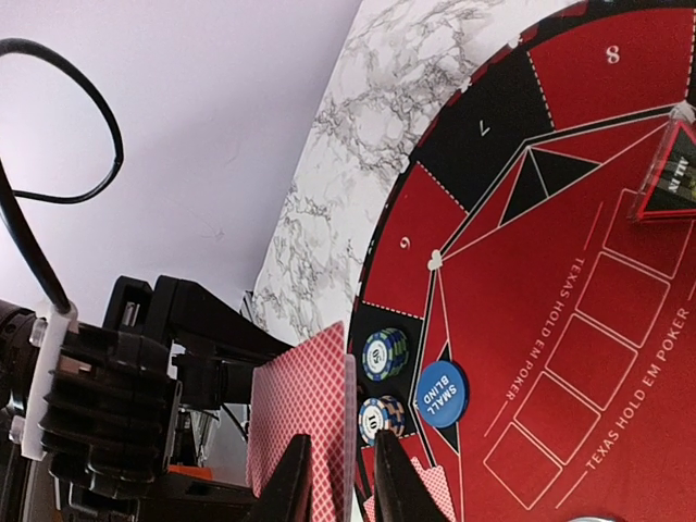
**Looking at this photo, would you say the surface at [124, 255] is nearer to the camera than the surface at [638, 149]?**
No.

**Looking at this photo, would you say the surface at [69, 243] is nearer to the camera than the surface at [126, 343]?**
No.

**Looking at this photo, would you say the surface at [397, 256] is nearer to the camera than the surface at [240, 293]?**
Yes.

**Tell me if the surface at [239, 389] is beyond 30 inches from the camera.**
No.

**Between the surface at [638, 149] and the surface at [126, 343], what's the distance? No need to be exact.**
About 9 inches.

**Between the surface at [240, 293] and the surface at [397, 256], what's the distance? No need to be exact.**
About 19 inches.

